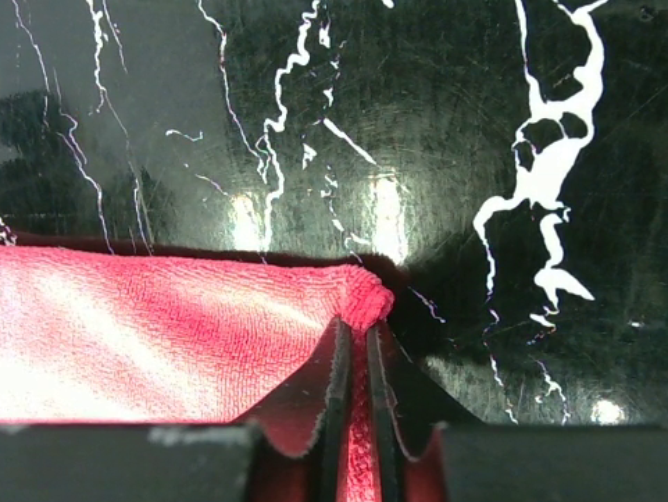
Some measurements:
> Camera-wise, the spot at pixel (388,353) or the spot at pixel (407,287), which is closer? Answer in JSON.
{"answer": "spot at pixel (388,353)"}
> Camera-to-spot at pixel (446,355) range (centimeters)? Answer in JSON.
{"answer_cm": 14.5}
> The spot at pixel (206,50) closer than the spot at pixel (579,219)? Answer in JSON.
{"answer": false}
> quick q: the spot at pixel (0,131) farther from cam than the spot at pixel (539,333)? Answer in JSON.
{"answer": true}
